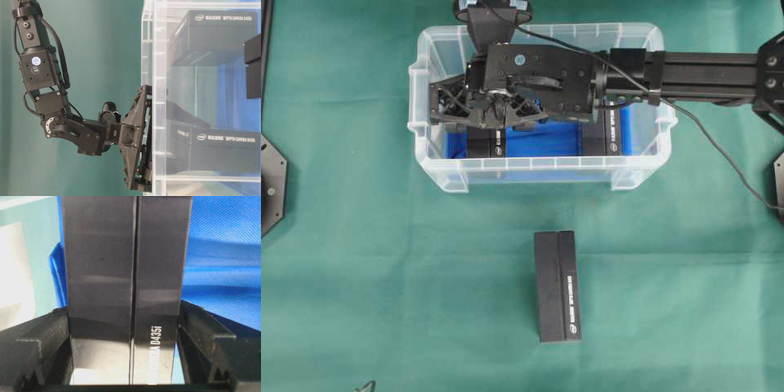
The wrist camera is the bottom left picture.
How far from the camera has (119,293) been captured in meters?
0.123

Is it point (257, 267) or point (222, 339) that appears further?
point (257, 267)

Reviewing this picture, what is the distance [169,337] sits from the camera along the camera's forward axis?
0.132 metres

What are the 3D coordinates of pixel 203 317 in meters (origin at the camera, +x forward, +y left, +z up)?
(0.115, -0.033, -0.008)

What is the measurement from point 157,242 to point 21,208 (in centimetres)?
8.8

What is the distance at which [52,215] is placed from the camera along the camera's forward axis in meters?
0.187

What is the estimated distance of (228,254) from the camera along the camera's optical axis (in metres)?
0.193

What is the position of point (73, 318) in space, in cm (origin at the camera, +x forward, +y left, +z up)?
(12.7, 2.6, -1.0)

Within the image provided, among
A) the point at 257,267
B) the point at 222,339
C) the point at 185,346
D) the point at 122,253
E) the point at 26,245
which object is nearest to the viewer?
the point at 222,339

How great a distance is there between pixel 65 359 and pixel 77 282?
4.0 centimetres

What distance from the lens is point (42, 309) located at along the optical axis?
0.188 metres

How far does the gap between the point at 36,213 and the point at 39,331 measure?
0.099m

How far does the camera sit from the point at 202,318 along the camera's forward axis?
114 mm

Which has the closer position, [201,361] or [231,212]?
[201,361]

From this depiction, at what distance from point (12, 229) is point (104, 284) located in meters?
0.066

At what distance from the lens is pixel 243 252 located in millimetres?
191

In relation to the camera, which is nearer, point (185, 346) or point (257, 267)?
point (185, 346)

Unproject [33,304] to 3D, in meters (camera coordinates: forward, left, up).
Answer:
(0.176, 0.063, -0.005)

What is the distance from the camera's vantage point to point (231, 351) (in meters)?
0.085

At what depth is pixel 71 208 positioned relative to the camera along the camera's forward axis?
0.110m

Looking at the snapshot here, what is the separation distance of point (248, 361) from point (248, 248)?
13.2 centimetres

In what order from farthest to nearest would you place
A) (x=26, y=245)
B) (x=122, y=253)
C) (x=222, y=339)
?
(x=26, y=245) → (x=122, y=253) → (x=222, y=339)
